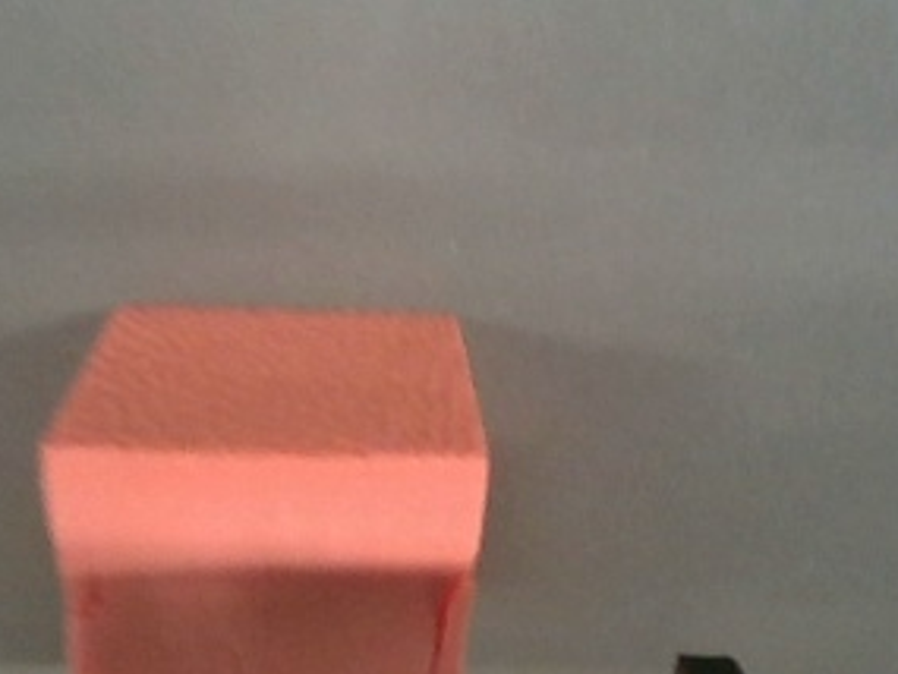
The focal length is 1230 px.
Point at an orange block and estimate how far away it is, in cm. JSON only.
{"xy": [272, 581], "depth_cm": 15.9}
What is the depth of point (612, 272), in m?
0.20
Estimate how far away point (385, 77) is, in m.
0.20
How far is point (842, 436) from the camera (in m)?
0.21
